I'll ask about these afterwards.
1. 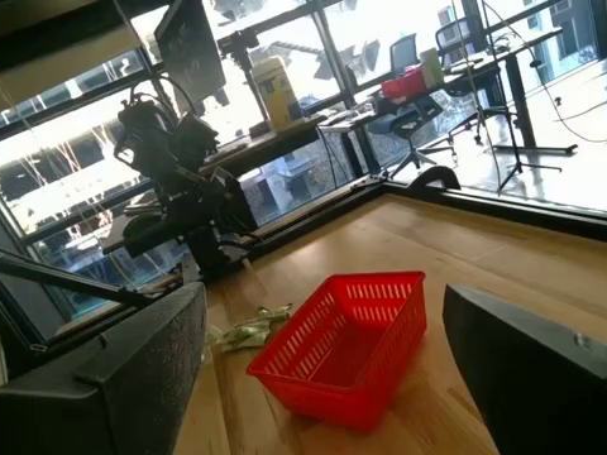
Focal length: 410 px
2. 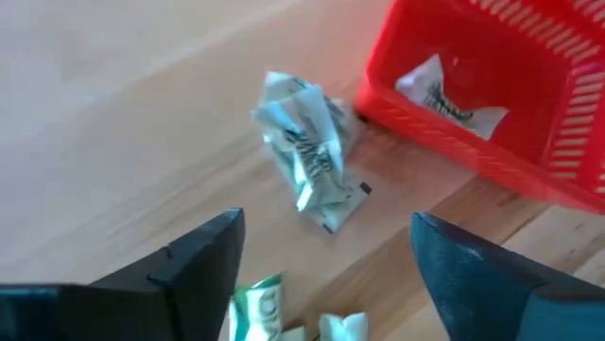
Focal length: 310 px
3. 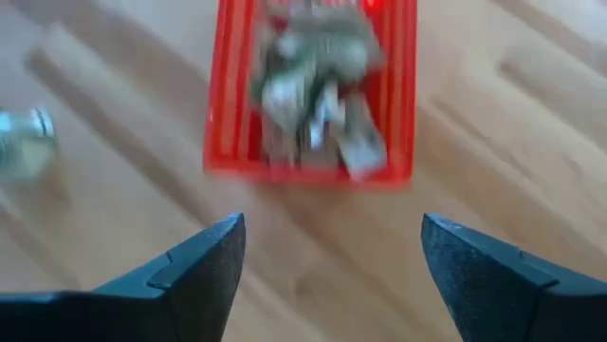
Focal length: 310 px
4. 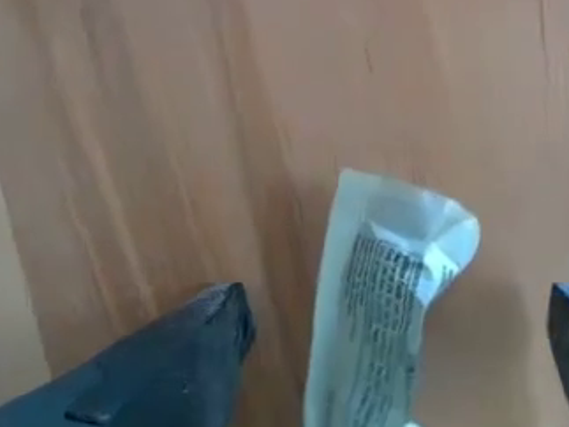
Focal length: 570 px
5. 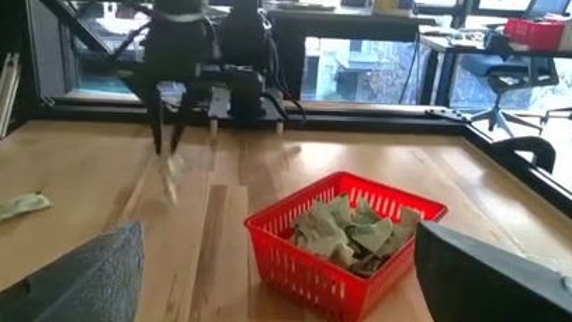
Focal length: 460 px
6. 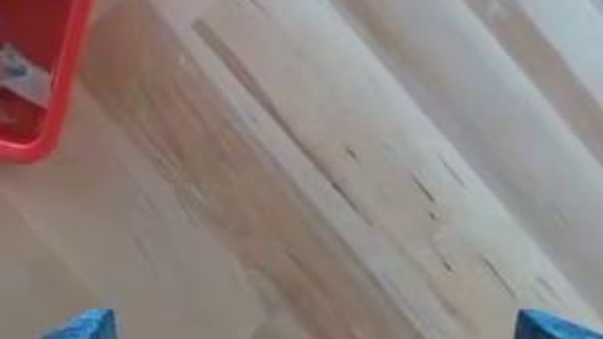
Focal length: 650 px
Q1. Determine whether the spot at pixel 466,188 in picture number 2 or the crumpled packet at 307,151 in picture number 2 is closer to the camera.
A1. The crumpled packet at 307,151 in picture number 2

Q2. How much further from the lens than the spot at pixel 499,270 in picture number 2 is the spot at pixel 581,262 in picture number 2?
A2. 0.127 meters

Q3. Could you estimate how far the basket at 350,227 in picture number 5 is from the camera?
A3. 0.384 meters

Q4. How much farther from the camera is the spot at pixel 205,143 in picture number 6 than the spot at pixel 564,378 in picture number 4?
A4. 0.136 meters

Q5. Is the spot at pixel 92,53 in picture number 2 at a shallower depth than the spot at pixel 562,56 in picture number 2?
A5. Yes

